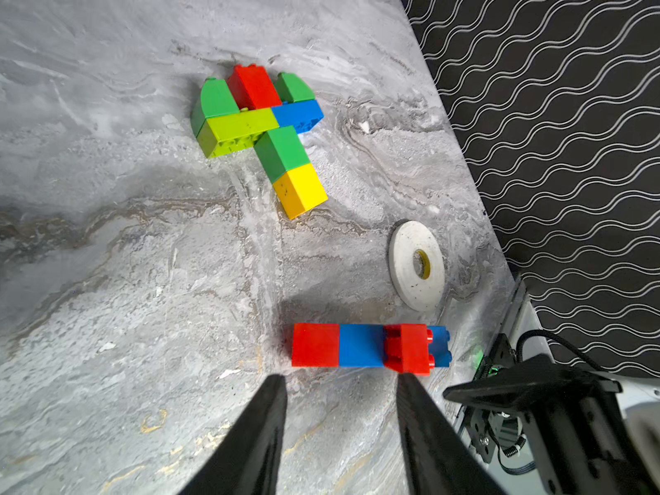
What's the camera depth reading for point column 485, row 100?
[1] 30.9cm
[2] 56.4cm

[2] 56.4cm

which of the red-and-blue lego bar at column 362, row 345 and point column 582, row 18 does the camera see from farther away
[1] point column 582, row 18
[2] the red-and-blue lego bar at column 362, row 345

[1] point column 582, row 18

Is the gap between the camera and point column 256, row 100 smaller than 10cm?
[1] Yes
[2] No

[2] No

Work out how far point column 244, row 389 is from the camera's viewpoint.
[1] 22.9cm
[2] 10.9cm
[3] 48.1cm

[1] 22.9cm

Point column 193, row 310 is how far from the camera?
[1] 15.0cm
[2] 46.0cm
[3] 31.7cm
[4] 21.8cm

[4] 21.8cm

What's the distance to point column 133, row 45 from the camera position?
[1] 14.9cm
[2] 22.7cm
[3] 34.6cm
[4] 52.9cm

[2] 22.7cm

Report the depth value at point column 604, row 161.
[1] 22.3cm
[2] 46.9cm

[2] 46.9cm

